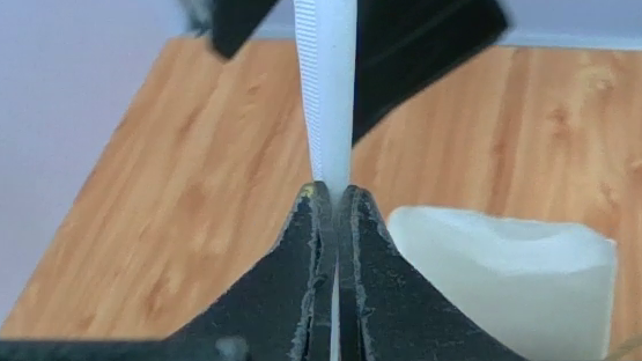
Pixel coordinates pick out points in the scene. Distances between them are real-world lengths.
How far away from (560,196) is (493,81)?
6.58 inches

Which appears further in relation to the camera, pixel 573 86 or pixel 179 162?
pixel 179 162

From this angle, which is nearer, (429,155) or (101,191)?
(429,155)

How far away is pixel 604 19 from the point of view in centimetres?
83.4

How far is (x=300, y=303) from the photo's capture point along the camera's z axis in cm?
9.1

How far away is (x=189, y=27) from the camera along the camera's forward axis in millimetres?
1002

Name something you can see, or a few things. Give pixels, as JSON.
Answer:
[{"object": "straw", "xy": [332, 6]}]

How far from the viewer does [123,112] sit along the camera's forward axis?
904 mm

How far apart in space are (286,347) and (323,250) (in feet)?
0.119

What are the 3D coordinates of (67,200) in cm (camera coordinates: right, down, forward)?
(-27.6, 2.1, 83.0)

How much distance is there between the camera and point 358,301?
0.303ft

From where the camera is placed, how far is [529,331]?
0.419 meters

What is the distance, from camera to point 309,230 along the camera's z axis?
0.119 m

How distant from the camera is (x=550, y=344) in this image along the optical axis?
41.3 centimetres

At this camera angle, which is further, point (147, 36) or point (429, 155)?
point (147, 36)

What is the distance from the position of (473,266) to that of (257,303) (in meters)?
0.336

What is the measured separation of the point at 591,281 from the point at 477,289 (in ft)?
0.216

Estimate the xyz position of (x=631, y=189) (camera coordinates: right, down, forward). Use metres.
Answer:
(0.286, 0.008, 0.686)
